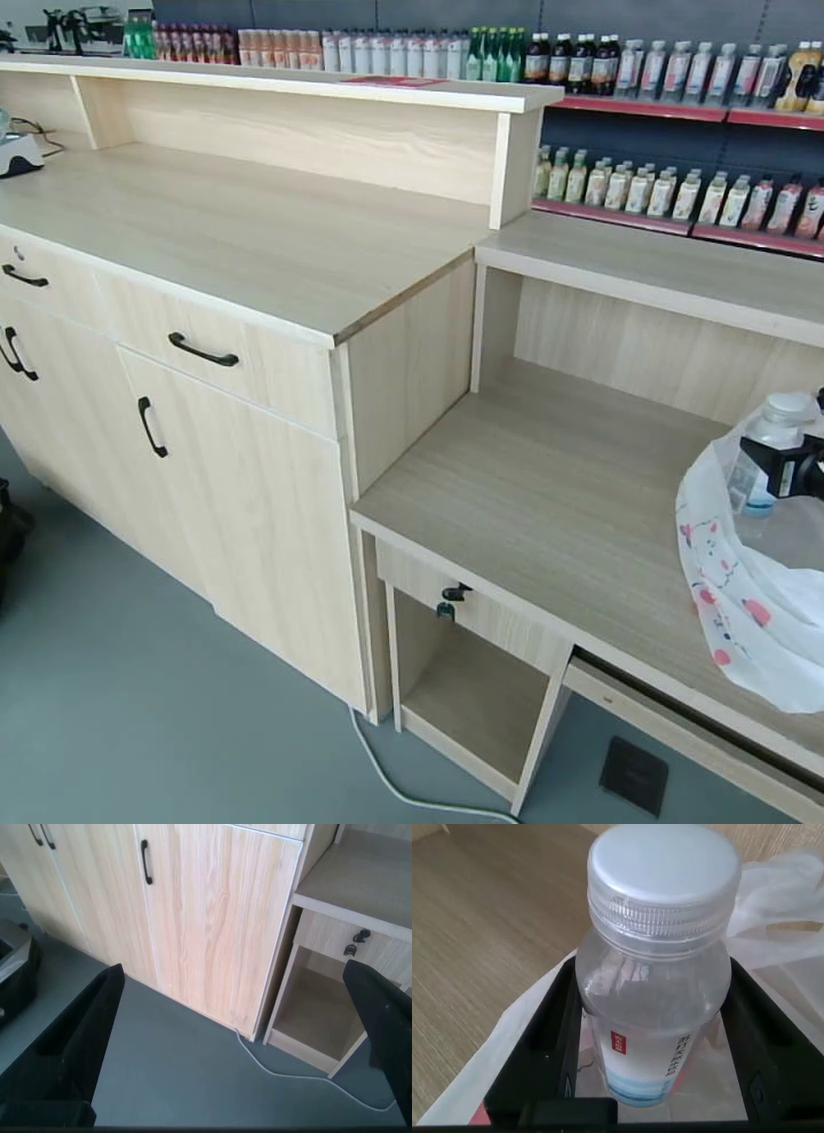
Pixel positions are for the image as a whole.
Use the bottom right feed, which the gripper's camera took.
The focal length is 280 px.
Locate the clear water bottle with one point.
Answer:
[656,995]

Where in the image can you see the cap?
(663, 867)

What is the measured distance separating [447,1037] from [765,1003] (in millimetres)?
265

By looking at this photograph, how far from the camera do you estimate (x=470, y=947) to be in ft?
0.998

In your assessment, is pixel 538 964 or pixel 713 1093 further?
pixel 538 964

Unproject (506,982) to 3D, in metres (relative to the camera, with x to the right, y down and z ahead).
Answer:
(-0.111, 0.005, 0.279)

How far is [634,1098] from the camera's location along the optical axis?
14.9 centimetres

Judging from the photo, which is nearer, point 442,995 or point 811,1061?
point 811,1061

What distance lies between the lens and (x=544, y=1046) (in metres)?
0.084

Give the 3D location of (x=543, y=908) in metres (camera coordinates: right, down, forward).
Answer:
(-0.088, -0.082, 0.328)

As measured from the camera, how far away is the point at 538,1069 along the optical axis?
2.98 inches

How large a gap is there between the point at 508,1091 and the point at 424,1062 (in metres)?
0.229

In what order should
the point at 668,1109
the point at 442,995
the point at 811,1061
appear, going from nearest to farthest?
the point at 811,1061 < the point at 668,1109 < the point at 442,995

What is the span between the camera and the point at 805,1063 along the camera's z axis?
7.2 centimetres

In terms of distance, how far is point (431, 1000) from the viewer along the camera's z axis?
27.4cm

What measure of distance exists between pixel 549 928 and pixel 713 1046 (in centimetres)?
21.0

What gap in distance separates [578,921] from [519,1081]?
0.262m

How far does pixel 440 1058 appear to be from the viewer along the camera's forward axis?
245 mm

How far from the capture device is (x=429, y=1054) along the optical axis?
0.247 metres
